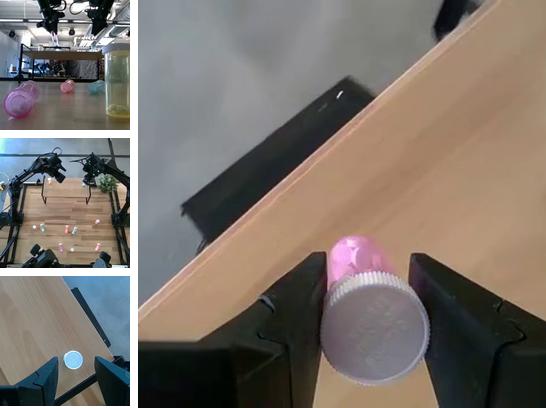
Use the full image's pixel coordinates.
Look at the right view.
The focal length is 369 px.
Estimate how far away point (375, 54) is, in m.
1.310
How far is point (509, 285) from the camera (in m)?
0.223
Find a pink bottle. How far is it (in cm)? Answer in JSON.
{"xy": [362, 317], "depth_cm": 8.3}
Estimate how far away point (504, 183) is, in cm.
23.4
